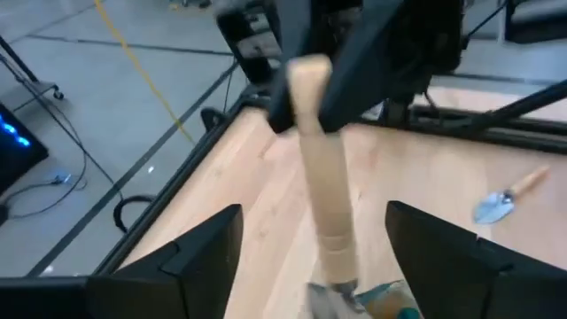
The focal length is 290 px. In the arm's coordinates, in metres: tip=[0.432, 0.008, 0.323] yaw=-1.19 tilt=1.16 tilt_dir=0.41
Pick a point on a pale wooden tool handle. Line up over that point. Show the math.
Pale wooden tool handle: at (310, 67)
Going straight down, the gripper lands at: (312, 215)
Offset right in the picture ≈ 0.002 m
Offset up in the picture ≈ 0.028 m
Picture right, in the arm's axes = (cos(yaw), sin(yaw)) = (cos(-1.19), sin(-1.19)) = (0.372, -0.928)
Picture up, in the arm's axes = (-sin(yaw), cos(yaw)) = (0.928, 0.372)
Move = offset right × picture right + offset up × picture up = 0.002 × (0.372, -0.928) + 0.028 × (0.928, 0.372) = (0.027, 0.009) m
New position = tip + move = (0.432, 0.008) + (0.027, 0.009) = (0.459, 0.017) m
Distance to move = √(0.027² + 0.009²) = 0.028 m
Lined up before moving (within 0.02 m)? 0.028 ≥ 0.02, so no
